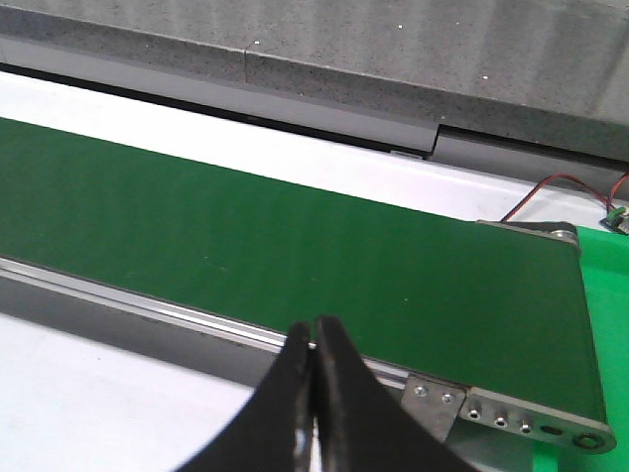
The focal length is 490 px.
deeper object, the spot at pixel column 422, row 403 vs the spot at pixel column 48, row 170 ... spot at pixel column 48, row 170
farther from viewpoint the spot at pixel column 97, row 367 vs the spot at pixel column 456, row 163 ... spot at pixel column 456, row 163
the spot at pixel column 600, row 86 distance to camera (meters) ... 0.535
the spot at pixel column 166, row 313 camera distance (meters) ... 0.316
the spot at pixel column 600, row 86 to the spot at pixel column 83, row 302 dist (meters) ... 0.550
the spot at pixel column 83, row 302 distance from lens (meters) ... 0.334
